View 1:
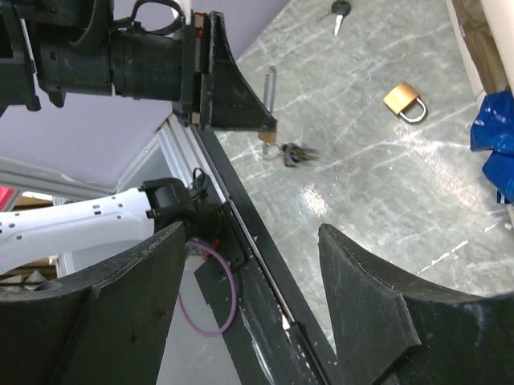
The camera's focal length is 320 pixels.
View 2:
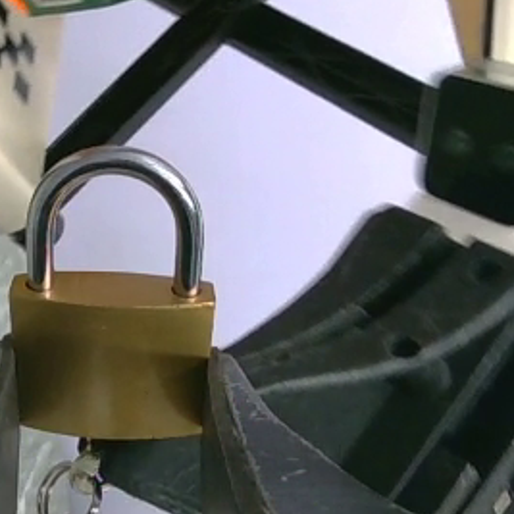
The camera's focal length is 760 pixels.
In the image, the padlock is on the left.
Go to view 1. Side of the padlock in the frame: right.
